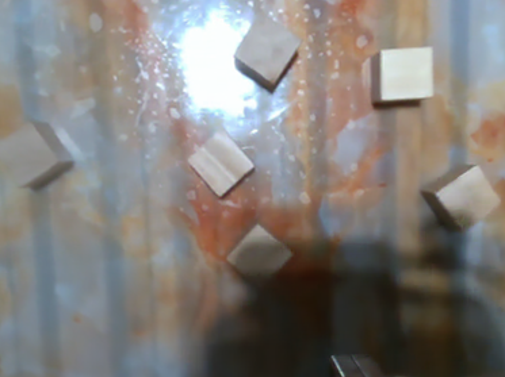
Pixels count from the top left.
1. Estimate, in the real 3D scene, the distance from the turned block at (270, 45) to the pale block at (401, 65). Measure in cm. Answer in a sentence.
That's roughly 7.8 centimeters.
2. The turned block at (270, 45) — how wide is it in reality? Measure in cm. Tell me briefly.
Around 3.1 centimeters across.
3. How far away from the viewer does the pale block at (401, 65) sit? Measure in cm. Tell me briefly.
Roughly 36.0 centimeters.
